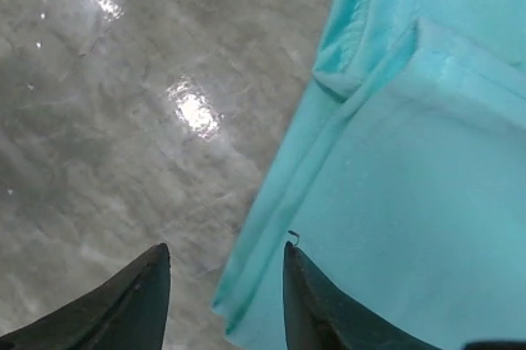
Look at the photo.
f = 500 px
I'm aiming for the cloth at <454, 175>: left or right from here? right
